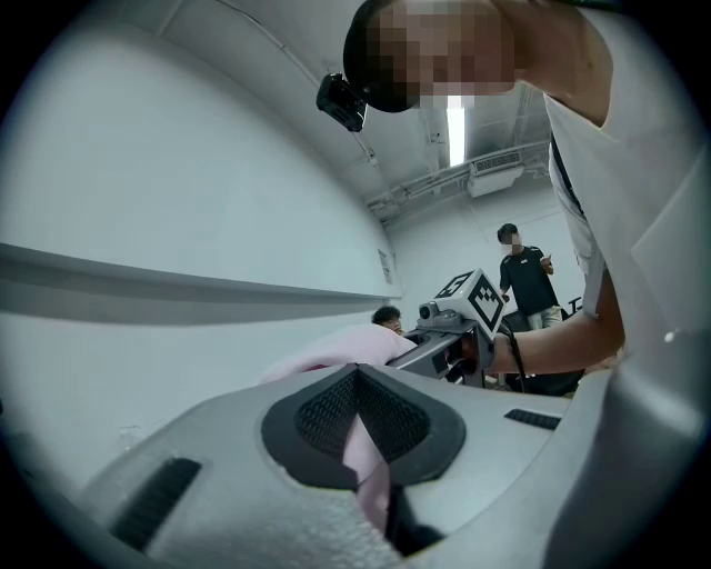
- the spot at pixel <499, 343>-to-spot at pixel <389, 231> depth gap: 3.26 metres
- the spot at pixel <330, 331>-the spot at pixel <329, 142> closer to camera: the spot at pixel <330, 331>
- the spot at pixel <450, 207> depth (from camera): 2.93 metres
